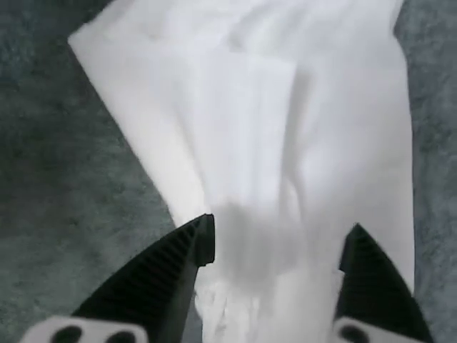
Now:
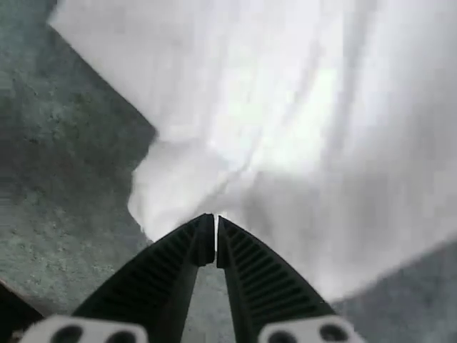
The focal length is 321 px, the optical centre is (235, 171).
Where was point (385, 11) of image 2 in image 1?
[319, 115]
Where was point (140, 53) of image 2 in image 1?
[128, 85]
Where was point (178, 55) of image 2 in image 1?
[160, 96]
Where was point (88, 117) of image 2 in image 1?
[57, 122]
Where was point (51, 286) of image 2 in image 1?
out of view
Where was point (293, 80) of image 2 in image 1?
[244, 142]
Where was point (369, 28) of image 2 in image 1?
[306, 122]
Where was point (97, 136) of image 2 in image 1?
[59, 141]
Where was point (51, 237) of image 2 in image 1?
out of view
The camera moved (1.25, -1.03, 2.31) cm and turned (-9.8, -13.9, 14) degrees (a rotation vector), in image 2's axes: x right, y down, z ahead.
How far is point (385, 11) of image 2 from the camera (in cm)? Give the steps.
Match in image 1: (319, 115)
Lens distortion: small
Without the rotation = (319, 115) rotated by (9.8, 13.9, -14) degrees = (390, 15)
Disparity in x = 390 - 385 = 5 px, too small to triangulate
Depth ≈ 11.2 cm
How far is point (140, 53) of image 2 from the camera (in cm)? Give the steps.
Match in image 1: (128, 85)
Lens distortion: small
Without the rotation = (128, 85) rotated by (9.8, 13.9, -14) degrees = (182, 50)
Disparity in x = 182 - 140 = 42 px
Pixels from centre = 182 - 235 = -53 px
Depth = (focal length · move right - pixels from centre · move ahead) / disparity = (321 · 1.25 - (-53) · 2.31) / 42 = (401.25 - (-122.43)) / 42 = 523.68 / 42 = 12.5 cm
